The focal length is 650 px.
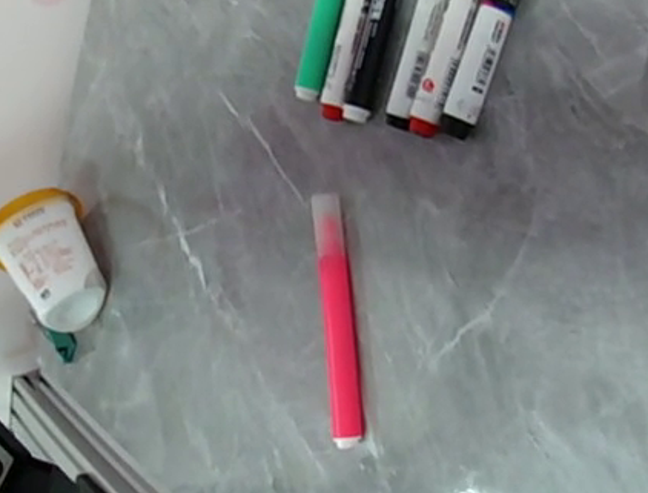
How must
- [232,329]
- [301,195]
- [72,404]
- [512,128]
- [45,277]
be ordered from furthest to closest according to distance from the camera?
[72,404], [45,277], [232,329], [301,195], [512,128]

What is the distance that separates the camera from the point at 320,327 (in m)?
0.359

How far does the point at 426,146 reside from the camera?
0.316 meters

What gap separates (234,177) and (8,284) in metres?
0.402

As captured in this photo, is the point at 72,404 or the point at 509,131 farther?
the point at 72,404

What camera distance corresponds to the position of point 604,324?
246 millimetres

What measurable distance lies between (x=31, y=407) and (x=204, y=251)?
1.218ft

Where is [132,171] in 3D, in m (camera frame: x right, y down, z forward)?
(-0.155, -0.063, 0.518)

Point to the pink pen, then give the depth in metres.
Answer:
(337, 315), 0.334 metres

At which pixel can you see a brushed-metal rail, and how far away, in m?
[100,463], 0.536 m

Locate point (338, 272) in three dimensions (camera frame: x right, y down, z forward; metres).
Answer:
(0.008, 0.013, 0.339)

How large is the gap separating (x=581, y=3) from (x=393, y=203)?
0.455 ft

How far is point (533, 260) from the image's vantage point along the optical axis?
0.893 ft

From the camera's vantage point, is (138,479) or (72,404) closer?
(138,479)

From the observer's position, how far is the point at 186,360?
448mm

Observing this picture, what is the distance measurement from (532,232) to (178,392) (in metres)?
0.287

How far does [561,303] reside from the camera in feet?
0.856

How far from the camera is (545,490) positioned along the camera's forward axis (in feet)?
0.840

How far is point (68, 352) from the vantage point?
57.7 cm
